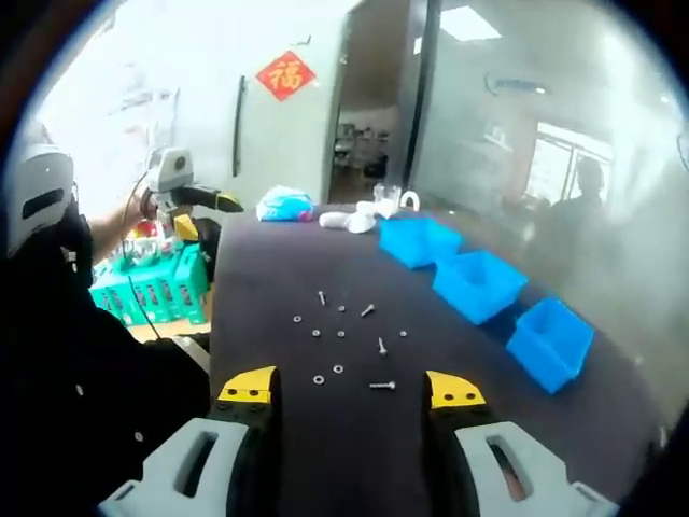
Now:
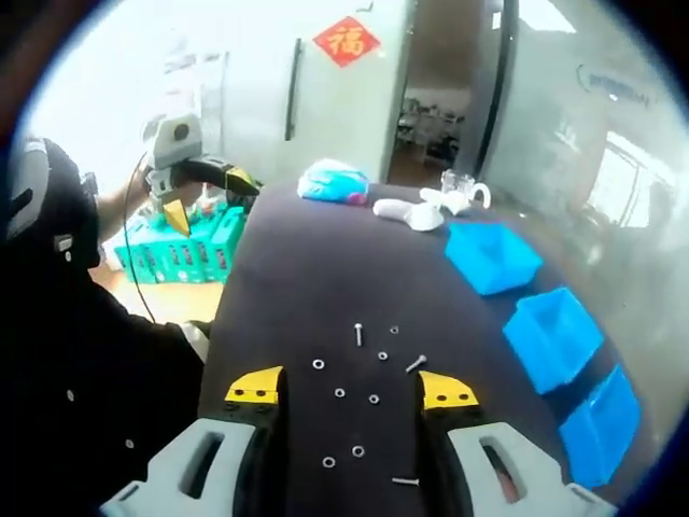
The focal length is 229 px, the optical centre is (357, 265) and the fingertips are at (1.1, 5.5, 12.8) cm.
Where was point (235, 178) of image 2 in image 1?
[224, 199]
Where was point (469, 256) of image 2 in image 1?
[399, 243]
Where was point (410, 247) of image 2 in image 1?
[352, 245]
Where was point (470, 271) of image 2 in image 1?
[401, 254]
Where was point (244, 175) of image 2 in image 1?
[231, 196]
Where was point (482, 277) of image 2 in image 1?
[410, 255]
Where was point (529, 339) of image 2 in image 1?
[457, 288]
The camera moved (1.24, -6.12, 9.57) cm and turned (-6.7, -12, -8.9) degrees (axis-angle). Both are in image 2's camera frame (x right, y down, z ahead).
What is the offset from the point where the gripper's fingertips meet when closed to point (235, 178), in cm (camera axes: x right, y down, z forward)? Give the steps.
In image 1: (224, 199)
Lens distortion: too large to triangulate
Depth by eye ≈ 22.6 cm
Right of the camera ≈ -14.3 cm
Down from the camera ≈ -10.3 cm
From the fingertips = (right, down, depth) - fingertips = (-14.3, -10.3, 22.6) - (1.1, 5.5, 12.8) = (-15.4, -15.8, 9.8) cm
Between the fingers? no
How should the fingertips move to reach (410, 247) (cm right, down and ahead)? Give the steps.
In image 1: (352, 245)
Lens distortion: small
With the camera's turn undone = (352, 245) rotated by (6.7, 12, 8.9) degrees = (406, 220)
Shift in y = 220 - 247 = -27 px
Pixels from centre = 220 - 265 = -45 px
Depth = (focal length × move down - pixels from centre × move ahead) / shift = (229 × (-6.12) - (-45) × 9.57) / (-27) = (-1401.48 - (-430.65)) / (-27) = -970.83 / (-27) = 36.0 cm
Right of the camera ≈ 8.6 cm
Down from the camera ≈ -3.0 cm
From the fingertips = (right, down, depth) - fingertips = (8.6, -3.0, 36.0) - (1.1, 5.5, 12.8) = (7.5, -8.5, 23.2) cm
Between the fingers? no
